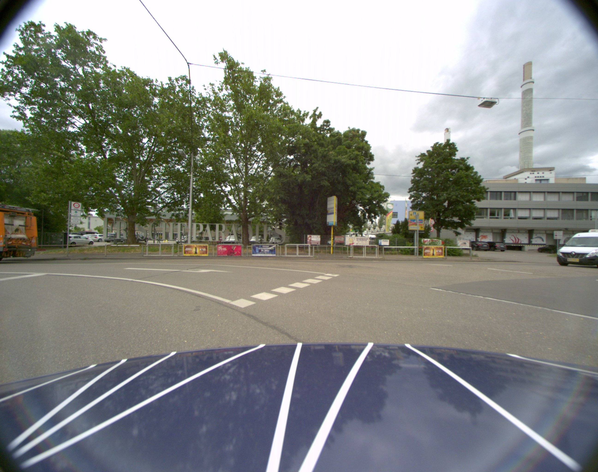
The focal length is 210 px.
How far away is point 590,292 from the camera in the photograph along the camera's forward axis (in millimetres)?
6698

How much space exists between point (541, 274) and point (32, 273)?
23148mm

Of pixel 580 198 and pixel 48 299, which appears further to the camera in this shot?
pixel 580 198

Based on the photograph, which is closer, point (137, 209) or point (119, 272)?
point (119, 272)

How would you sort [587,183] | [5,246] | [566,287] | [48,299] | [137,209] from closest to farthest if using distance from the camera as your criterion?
[48,299] < [566,287] < [5,246] < [137,209] < [587,183]

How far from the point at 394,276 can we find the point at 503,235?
1920 inches

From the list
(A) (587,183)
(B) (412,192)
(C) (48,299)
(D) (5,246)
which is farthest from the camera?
(A) (587,183)

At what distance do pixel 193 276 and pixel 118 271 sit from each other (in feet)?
13.4

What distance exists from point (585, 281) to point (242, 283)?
13.4m

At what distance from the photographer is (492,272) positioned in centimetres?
1044

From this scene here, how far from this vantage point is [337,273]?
9263 mm

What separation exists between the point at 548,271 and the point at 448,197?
966 cm

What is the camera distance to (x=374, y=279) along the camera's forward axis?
8008mm

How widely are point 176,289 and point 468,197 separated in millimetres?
23394

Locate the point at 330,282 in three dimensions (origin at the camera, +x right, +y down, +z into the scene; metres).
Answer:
(1.09, 1.57, 7.44)

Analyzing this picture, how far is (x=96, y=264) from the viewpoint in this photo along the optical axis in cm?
1225

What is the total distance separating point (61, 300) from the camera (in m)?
5.27

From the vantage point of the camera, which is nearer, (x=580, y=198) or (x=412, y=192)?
(x=412, y=192)

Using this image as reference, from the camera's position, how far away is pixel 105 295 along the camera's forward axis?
5.73 metres

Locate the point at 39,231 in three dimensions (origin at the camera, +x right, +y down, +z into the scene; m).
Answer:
(-16.42, -0.45, 13.21)

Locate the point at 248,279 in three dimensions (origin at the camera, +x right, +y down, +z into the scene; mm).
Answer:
(-1934, 1534, 7866)

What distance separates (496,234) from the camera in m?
41.7

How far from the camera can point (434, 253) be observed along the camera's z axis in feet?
51.6
